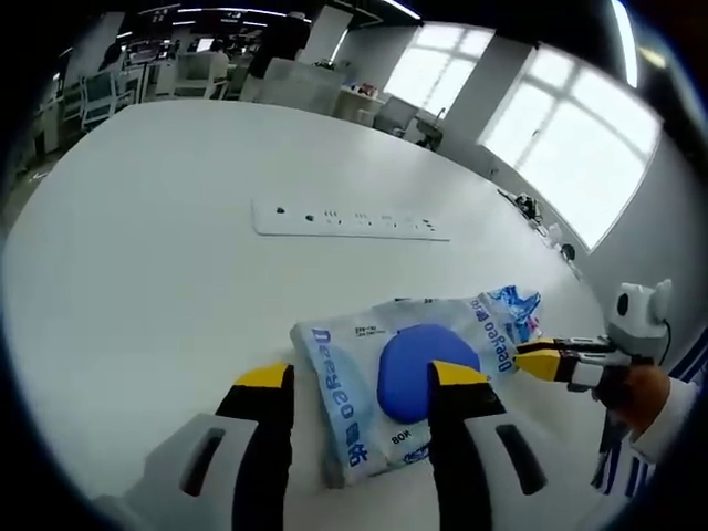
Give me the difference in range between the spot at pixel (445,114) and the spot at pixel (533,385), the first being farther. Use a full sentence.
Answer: The distance from the camera to the spot at pixel (445,114) minus the distance to the spot at pixel (533,385) comes out to 89.7 inches.
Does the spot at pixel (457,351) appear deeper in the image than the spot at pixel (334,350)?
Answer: yep
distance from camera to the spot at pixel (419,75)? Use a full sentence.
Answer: Seen from the camera, the spot at pixel (419,75) lies at a depth of 108.9 inches.
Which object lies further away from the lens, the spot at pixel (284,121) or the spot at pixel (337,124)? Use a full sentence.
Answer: Between the spot at pixel (284,121) and the spot at pixel (337,124), the greater distance from the camera belongs to the spot at pixel (337,124).
